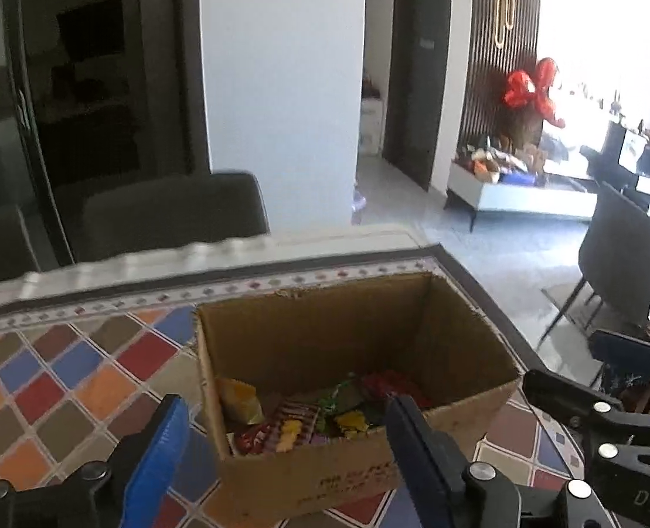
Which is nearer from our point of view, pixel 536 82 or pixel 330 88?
pixel 330 88

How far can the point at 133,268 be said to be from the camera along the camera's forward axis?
57.6 cm

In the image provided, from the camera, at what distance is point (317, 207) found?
156.4 centimetres

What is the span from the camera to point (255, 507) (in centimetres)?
22.2

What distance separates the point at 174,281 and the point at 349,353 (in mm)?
333

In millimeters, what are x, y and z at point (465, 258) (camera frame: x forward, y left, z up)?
(2108, -864, 49)

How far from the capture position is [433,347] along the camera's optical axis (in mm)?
364

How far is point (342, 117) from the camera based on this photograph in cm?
136.7

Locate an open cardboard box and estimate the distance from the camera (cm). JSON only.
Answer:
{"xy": [350, 472], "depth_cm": 22.5}

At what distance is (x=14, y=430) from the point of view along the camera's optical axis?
0.926 feet

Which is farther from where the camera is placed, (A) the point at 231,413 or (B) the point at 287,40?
(B) the point at 287,40

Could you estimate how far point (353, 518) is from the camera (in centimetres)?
27.3

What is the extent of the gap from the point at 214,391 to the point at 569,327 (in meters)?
2.00

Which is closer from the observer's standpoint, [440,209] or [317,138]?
[317,138]

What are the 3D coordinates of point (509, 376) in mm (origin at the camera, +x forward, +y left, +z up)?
(253, -151, -85)

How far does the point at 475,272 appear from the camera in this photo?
1992 millimetres

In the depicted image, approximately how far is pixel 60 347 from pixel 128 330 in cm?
11.3

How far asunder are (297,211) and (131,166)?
2197 millimetres
